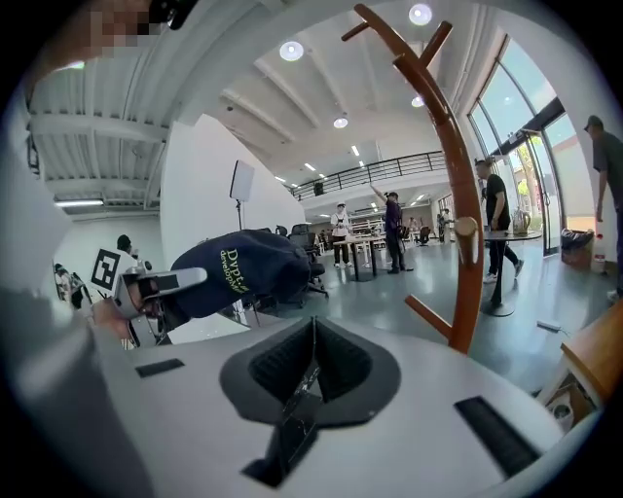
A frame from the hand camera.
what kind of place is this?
It's a large, bright indoor workspace with white walls and a high ceiling.
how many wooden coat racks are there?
There is one wooden coat rack.
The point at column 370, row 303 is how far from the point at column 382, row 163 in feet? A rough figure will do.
20 feet
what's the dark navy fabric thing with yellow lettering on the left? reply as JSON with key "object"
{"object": "cap"}
